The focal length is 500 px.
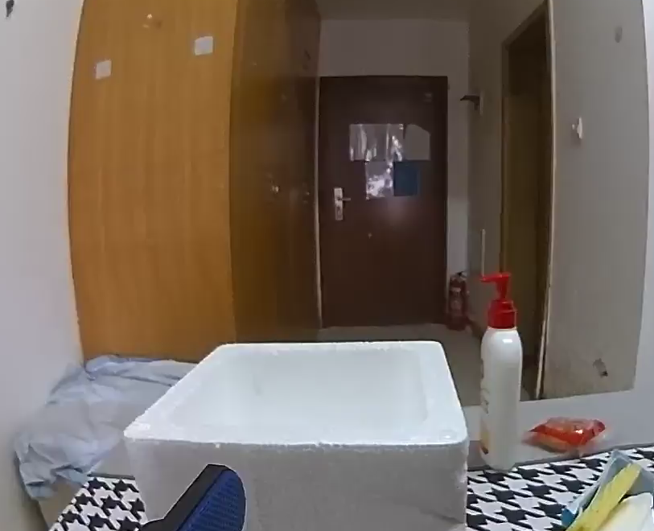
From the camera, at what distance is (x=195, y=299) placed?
4.973 feet

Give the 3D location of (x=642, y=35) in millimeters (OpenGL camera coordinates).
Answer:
(939, 778, -1224)

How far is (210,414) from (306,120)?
126.50 inches

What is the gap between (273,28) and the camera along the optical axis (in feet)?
6.54

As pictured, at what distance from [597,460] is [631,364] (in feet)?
3.80

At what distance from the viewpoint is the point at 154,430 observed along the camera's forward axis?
23.8 centimetres

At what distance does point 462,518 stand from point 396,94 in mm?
3938

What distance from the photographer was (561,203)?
1.95 m

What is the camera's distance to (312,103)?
12.121 ft

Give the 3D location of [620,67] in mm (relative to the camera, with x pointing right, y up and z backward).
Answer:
(952, 721, -1387)

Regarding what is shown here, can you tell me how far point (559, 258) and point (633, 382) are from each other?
785 millimetres

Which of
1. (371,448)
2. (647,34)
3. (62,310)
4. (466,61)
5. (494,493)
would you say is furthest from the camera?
(466,61)

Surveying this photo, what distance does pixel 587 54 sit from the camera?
1.63 metres

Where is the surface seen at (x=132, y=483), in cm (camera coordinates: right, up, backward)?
(-22.3, -22.2, -47.2)

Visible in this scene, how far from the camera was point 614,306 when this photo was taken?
4.869 ft

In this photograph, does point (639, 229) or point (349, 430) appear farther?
point (639, 229)

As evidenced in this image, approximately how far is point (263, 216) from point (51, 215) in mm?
857

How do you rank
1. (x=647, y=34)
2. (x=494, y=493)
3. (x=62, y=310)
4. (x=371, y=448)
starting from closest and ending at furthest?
(x=371, y=448), (x=494, y=493), (x=647, y=34), (x=62, y=310)

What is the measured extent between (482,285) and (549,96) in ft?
5.36

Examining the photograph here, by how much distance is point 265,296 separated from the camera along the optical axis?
200.3cm

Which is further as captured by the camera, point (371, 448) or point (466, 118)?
point (466, 118)

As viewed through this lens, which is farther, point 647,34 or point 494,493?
point 647,34

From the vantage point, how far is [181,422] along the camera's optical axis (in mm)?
271
